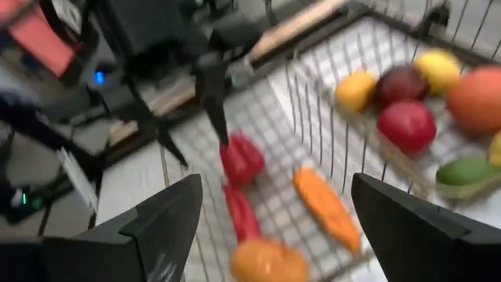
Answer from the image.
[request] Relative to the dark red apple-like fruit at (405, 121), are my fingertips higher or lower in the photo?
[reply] Lower.
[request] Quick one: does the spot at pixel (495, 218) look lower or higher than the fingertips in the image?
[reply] Lower.
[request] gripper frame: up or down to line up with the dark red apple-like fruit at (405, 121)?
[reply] Down.
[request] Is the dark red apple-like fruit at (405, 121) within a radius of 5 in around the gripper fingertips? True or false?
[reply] False.
